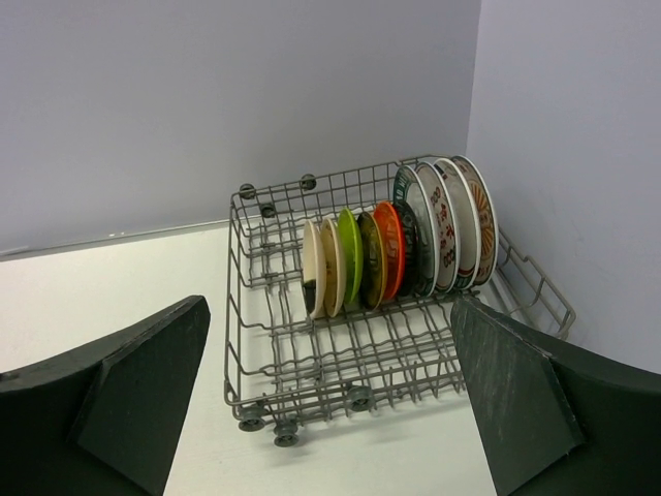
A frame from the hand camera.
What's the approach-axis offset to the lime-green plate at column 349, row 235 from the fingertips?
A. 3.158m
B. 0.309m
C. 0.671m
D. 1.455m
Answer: B
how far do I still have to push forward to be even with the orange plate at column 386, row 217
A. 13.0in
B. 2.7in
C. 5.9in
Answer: A
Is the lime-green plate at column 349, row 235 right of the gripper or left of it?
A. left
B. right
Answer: B
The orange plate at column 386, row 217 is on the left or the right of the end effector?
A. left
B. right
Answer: B
